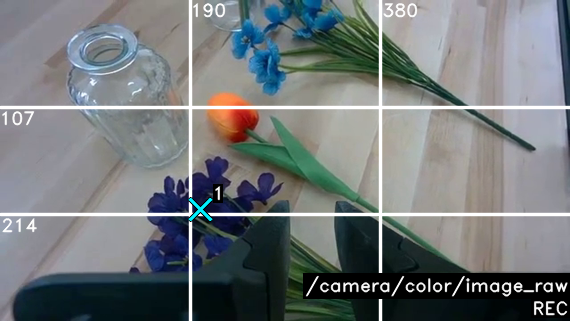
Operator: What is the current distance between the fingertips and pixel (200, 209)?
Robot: ~10.9 centimetres.
